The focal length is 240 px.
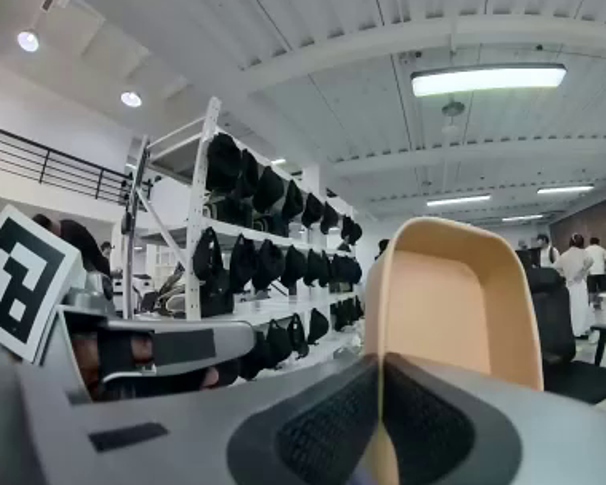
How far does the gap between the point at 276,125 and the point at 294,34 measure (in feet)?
3.367

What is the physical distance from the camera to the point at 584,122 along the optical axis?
1469 millimetres

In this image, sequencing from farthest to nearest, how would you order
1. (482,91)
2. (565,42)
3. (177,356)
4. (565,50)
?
(482,91)
(565,50)
(565,42)
(177,356)

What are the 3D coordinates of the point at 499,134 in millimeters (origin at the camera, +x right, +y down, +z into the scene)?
(2495, -1479, 2290)

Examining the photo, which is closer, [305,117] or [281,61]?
[281,61]

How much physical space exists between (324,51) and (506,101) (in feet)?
6.478

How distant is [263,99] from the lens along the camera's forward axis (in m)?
2.300

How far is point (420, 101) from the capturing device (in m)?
2.073

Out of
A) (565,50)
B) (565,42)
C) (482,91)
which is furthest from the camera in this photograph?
(482,91)

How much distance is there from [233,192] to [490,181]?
4.790 meters

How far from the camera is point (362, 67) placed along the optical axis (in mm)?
1805

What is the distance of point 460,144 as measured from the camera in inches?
106.40

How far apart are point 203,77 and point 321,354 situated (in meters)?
2.511

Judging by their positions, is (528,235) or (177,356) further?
(528,235)

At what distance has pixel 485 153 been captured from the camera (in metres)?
2.541

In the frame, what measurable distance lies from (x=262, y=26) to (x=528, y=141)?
11.391ft

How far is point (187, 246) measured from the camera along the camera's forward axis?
1013 mm

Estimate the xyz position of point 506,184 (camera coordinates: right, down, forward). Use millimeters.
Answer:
(4094, -1248, 3697)

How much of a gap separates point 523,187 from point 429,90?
4.162 meters

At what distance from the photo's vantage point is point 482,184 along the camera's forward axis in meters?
3.860

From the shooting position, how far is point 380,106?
89.62 inches

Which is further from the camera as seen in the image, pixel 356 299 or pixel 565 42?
pixel 356 299

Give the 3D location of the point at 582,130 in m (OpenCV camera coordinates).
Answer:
(3.580, -1.590, 1.602)
